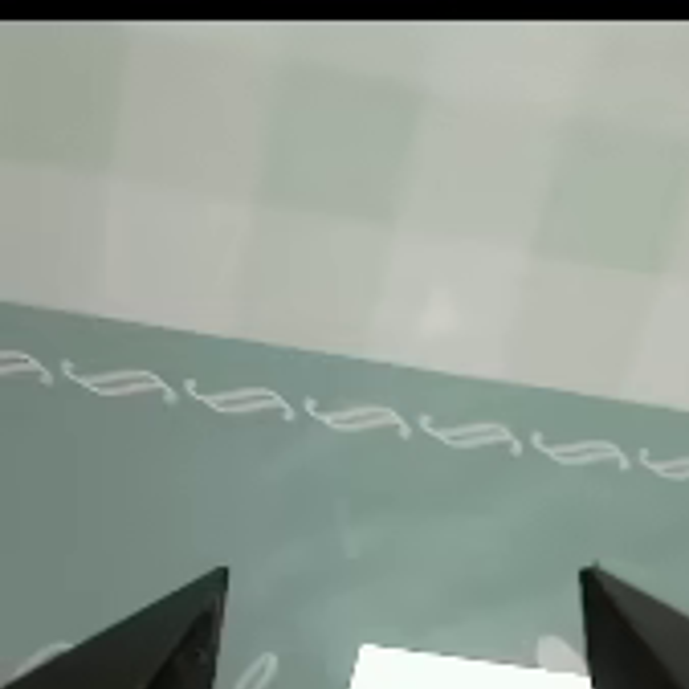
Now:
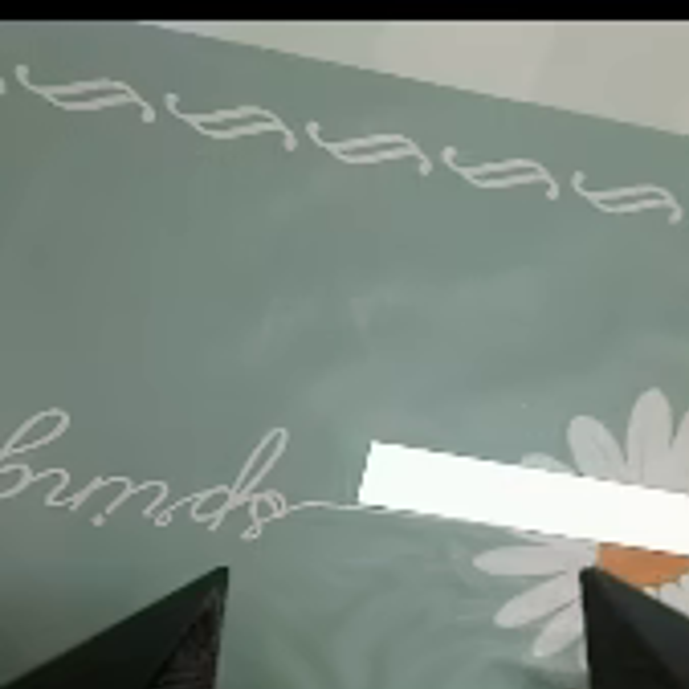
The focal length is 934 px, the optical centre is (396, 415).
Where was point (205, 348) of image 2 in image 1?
hidden
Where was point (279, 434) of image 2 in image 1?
[278, 667]
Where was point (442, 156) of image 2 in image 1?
[420, 423]
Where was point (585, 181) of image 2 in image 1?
[543, 439]
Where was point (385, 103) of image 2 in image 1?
[370, 382]
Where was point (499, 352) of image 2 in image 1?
[477, 587]
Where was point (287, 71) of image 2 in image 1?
[288, 359]
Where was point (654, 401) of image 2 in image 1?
hidden
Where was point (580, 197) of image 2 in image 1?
[540, 452]
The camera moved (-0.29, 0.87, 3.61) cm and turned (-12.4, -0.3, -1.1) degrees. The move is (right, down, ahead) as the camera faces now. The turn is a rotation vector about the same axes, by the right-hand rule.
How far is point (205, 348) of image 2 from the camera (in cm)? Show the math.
Same point in image 1: hidden, so can't triangulate
Depth by eye ~ 26.3 cm
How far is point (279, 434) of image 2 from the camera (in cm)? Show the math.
Same point in image 1: (278, 667)
Lens distortion: small
Corrected for the turn = (278, 667) rotated by (12.4, 0.3, 1.1) degrees = (284, 457)
Parallax in y = 457 - 434 = 23 px
Pixels from centre = 457 - 415 = 42 px
Depth = (focal length * move down - pixels from centre * move ahead) / parallax = (934 * 0.87 - 42 * 3.61) / 23 = (812.58 - 151.62) / 23 = 660.96 / 23 = 28.7 cm
